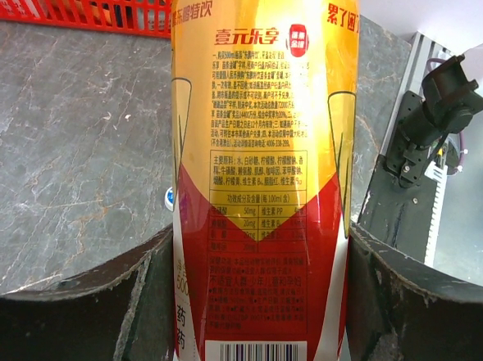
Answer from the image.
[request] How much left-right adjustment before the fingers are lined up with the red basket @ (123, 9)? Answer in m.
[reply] 0.194 m to the left
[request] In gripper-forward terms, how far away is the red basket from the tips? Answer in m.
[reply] 0.383 m
